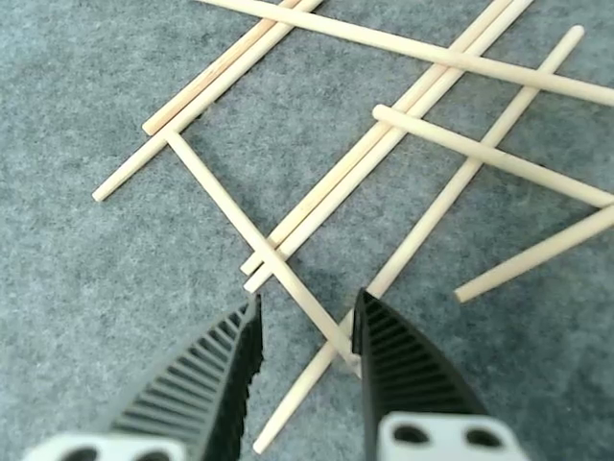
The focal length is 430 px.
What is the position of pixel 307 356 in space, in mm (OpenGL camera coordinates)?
(1, -45, -155)

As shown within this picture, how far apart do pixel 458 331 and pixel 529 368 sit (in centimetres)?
2.5

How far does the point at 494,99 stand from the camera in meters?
0.17

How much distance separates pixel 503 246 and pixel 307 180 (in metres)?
0.08

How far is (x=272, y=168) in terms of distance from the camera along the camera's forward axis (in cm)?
17.4

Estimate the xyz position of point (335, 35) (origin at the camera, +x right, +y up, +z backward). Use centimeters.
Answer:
(1.3, 8.2, -18.1)

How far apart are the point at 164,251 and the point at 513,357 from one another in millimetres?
133

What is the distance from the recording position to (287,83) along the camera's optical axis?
181 mm

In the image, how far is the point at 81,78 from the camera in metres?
0.19

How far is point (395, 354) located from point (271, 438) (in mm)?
73

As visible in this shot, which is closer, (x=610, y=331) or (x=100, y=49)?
(x=610, y=331)

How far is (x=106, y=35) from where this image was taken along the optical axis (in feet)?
0.65

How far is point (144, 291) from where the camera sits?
169mm

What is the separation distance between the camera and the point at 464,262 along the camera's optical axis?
156mm

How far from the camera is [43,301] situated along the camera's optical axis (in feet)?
0.57

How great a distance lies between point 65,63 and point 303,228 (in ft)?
0.44

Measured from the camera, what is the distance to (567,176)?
0.518 feet

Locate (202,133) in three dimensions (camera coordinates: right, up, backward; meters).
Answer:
(-0.043, 0.041, -0.181)

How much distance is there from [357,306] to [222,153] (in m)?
0.09
